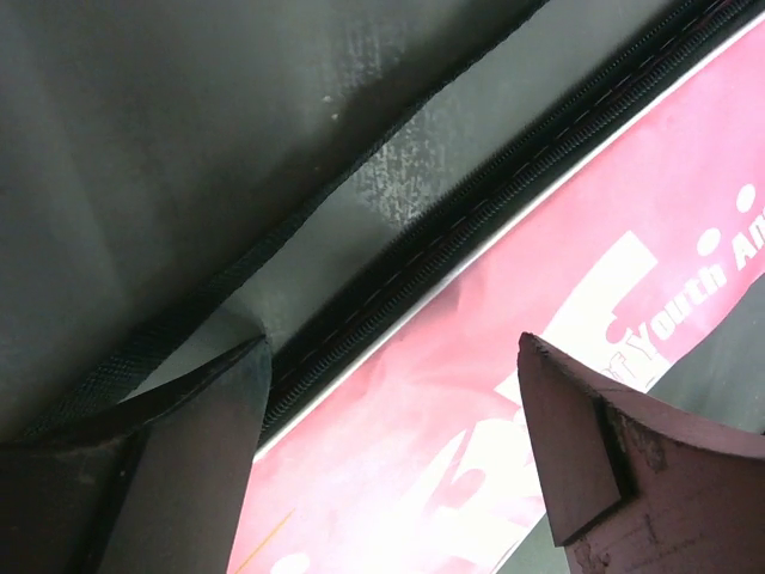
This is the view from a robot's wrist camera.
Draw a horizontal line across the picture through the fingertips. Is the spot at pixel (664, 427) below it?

Yes.

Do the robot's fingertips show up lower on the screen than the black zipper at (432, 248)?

Yes.

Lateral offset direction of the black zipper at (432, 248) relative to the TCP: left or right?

Right, judging by the image.

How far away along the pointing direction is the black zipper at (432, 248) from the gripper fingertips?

Still 2.8 centimetres.

